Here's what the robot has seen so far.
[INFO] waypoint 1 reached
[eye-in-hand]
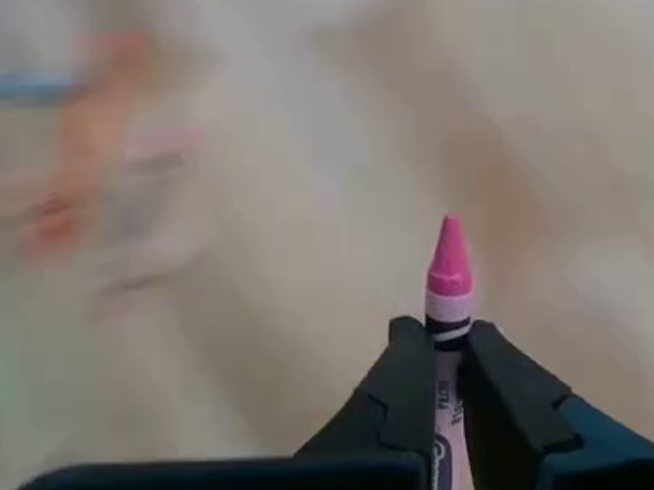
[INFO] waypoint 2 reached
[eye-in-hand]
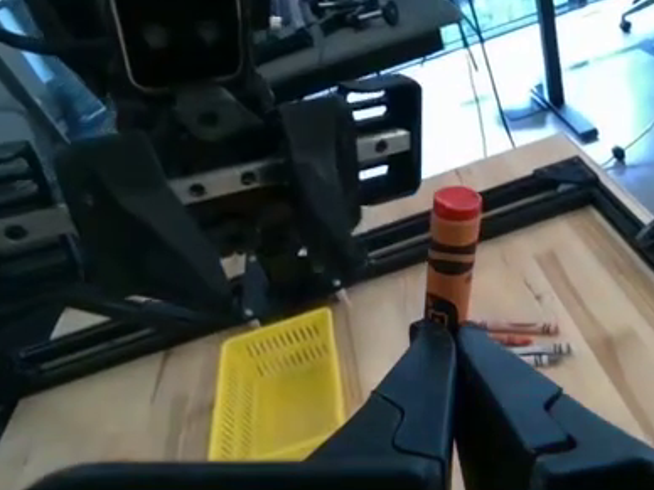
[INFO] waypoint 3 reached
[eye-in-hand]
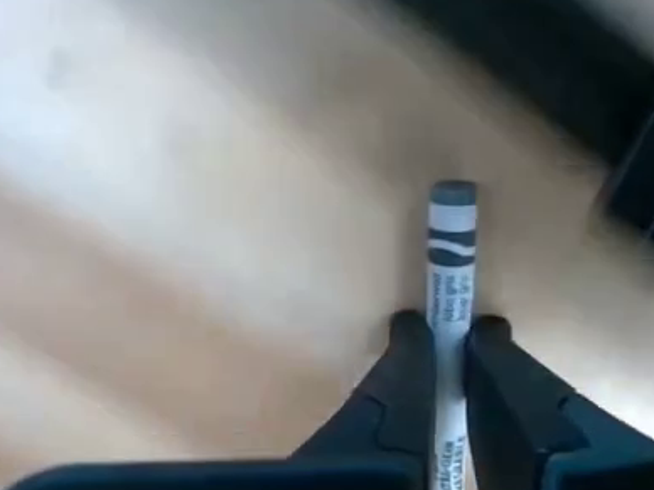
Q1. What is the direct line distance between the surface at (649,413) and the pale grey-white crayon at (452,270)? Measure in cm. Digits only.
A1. 5.4

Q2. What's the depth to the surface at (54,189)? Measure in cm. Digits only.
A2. 10.5

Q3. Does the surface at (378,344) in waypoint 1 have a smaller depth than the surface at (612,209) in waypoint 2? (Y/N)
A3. Y

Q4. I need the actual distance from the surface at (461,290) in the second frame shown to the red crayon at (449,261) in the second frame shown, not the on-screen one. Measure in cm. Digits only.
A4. 0.7

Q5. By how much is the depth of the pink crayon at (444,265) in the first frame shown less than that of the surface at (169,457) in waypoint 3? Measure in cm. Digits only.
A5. 3.3

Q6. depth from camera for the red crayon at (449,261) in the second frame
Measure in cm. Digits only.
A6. 9.6

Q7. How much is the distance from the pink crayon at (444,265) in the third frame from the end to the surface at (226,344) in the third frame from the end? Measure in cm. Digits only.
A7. 16.1

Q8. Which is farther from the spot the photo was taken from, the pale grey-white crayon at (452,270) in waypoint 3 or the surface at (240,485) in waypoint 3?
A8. pale grey-white crayon at (452,270) in waypoint 3

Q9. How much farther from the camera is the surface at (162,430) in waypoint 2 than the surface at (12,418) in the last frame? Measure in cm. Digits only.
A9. 44.7

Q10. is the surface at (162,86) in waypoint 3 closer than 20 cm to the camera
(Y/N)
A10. Y

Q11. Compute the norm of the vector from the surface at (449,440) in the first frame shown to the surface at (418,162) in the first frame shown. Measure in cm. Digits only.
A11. 10.7

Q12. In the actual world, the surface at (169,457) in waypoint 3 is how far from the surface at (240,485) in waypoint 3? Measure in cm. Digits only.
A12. 10.0

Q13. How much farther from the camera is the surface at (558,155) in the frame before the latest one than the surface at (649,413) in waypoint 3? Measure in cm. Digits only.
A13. 60.6

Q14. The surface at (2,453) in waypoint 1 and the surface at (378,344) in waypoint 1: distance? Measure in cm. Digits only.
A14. 24.5

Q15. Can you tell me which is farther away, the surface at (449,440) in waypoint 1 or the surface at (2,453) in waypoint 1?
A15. surface at (2,453) in waypoint 1

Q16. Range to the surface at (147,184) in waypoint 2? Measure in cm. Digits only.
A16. 18.4

